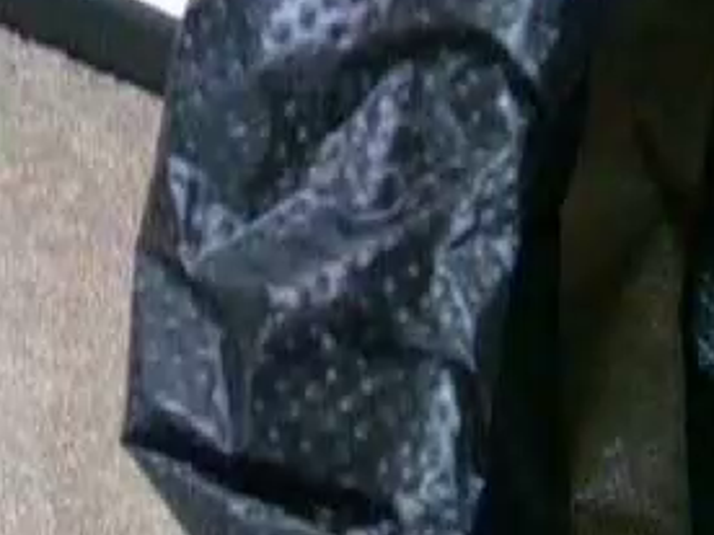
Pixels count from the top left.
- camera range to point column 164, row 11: 50.0 centimeters
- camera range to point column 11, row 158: 47.3 centimeters
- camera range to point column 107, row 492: 45.4 centimeters
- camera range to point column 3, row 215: 46.2 centimeters
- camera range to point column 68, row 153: 49.6 centimeters
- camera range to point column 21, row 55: 49.4 centimeters
